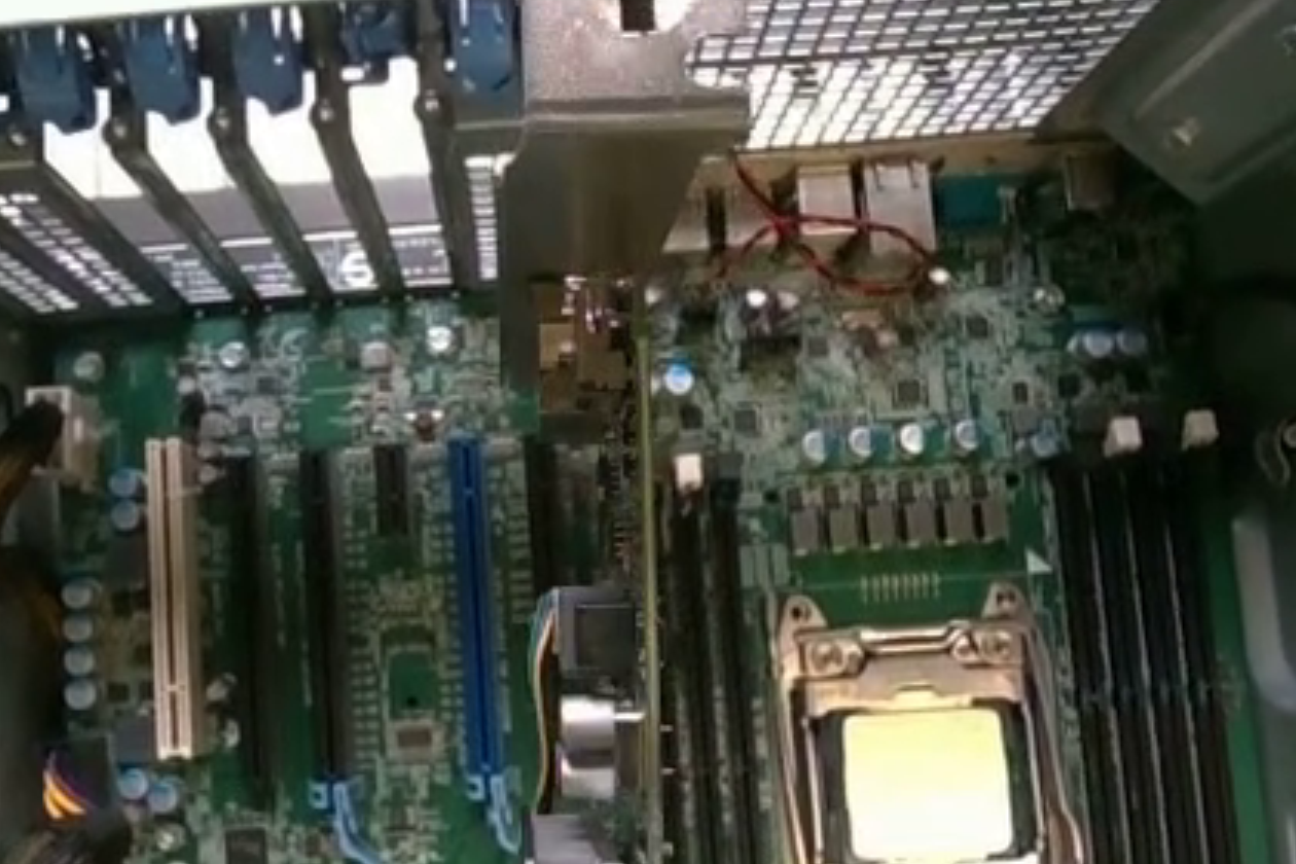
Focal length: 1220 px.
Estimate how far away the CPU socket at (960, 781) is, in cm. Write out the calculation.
Real size ≈ 7.3 cm
Opposite edges: (781, 792), (1059, 775)
Size in pixels = √((1059 - 781)² + (792 - 775)²) = 279 px
Distance = focal length · real size / size in pixels = 1220 · 7.3 / 279 = 31.9 cm
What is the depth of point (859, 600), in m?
0.33
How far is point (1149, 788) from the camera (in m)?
0.32
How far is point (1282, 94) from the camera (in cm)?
24.2
